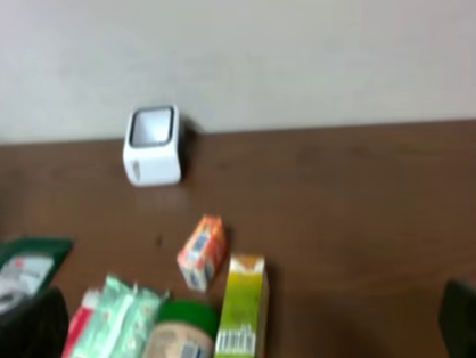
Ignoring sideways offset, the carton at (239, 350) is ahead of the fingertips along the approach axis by 0.16 m.
